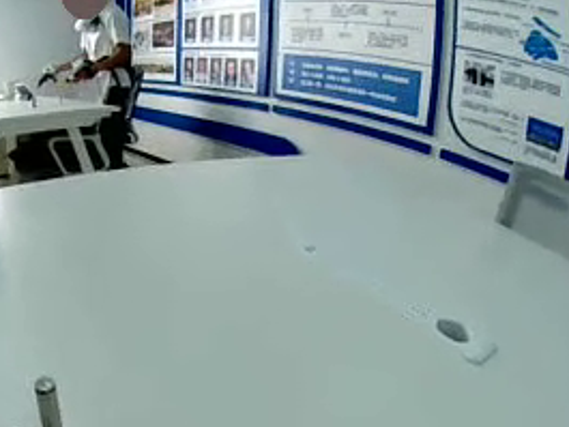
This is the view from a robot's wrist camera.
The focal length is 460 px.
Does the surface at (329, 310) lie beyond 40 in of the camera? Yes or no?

no

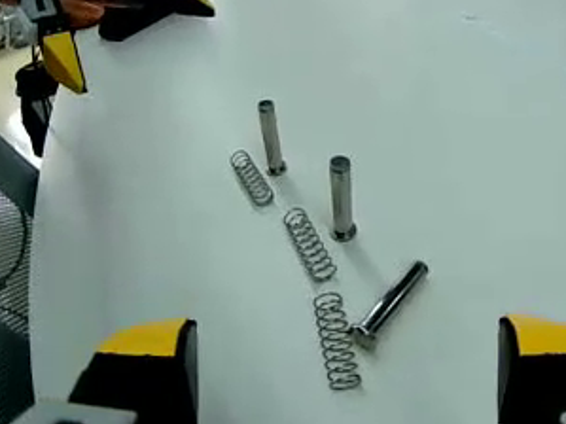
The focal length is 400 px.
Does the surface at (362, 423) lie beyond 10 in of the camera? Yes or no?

no

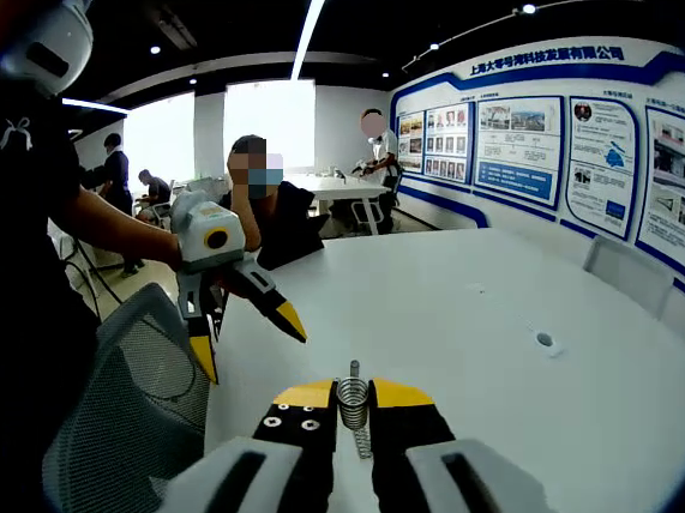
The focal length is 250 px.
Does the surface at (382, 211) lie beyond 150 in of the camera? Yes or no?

no

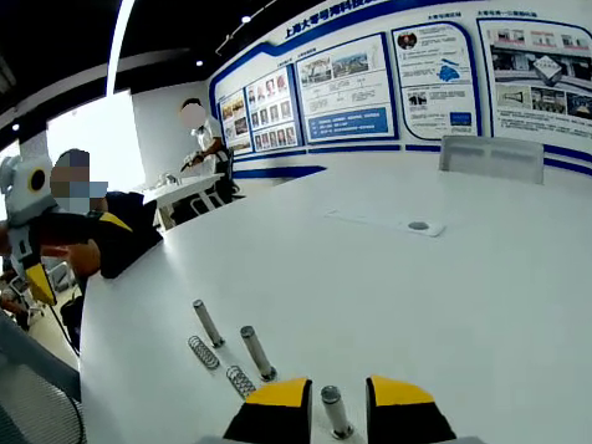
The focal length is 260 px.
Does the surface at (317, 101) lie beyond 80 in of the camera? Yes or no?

yes

